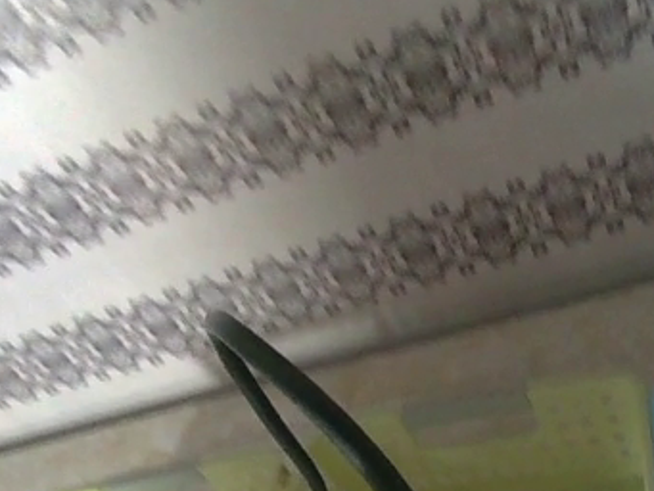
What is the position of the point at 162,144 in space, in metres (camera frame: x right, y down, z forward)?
(-0.115, -0.070, 0.561)

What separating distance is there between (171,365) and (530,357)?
0.331 meters

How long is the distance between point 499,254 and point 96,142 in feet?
1.005

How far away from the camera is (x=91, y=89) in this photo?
542mm

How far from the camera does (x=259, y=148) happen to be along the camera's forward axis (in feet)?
1.810

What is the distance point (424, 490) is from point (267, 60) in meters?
0.298

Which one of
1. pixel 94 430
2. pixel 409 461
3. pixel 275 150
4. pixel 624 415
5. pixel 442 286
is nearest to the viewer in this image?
pixel 624 415

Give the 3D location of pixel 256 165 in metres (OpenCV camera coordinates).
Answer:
(-0.049, -0.057, 0.561)

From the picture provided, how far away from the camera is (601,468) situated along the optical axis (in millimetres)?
427

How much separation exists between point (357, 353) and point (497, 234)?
6.56 inches

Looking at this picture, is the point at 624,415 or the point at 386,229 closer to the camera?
the point at 624,415

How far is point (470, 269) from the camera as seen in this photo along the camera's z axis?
1.939 ft

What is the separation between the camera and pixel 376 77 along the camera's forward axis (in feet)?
1.659

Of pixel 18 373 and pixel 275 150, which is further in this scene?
pixel 18 373

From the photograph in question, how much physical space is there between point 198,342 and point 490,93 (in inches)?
13.41

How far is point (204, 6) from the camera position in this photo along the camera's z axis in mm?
494

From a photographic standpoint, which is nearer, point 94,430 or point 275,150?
point 275,150

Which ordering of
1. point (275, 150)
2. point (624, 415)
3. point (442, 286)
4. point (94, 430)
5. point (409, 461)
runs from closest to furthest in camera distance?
point (624, 415)
point (409, 461)
point (275, 150)
point (442, 286)
point (94, 430)

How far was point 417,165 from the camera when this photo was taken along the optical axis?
542 millimetres

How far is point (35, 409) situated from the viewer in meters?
0.764

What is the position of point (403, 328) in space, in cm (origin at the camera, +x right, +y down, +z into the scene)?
(6.6, 7.1, 63.6)

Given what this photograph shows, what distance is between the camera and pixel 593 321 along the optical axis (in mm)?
541

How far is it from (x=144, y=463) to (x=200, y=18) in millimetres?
376
